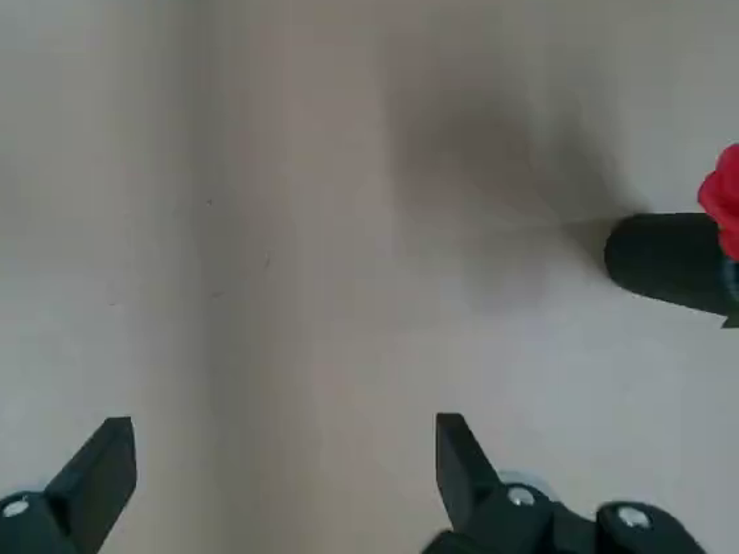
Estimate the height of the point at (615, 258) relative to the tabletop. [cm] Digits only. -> 2.1
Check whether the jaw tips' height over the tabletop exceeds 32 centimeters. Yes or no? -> yes
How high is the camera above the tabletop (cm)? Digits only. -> 61.2
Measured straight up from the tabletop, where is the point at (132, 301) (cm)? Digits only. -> 0.0
